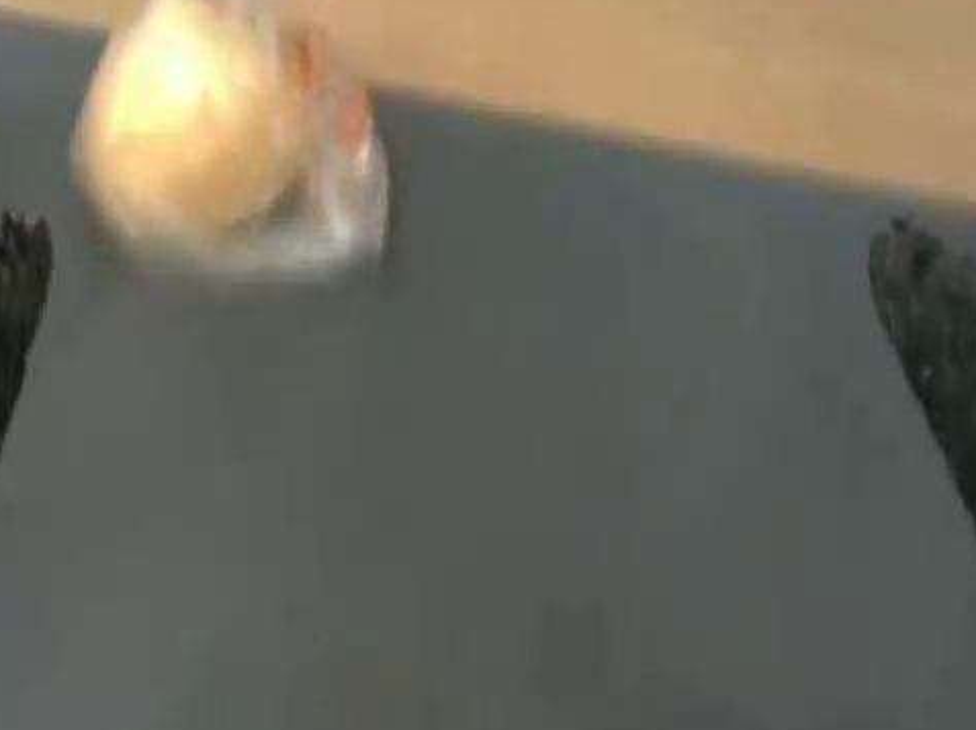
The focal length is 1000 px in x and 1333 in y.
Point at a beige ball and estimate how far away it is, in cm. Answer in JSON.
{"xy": [191, 127], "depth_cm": 33.6}
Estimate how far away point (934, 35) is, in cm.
48.5
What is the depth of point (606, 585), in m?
0.256
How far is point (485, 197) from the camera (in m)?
0.388
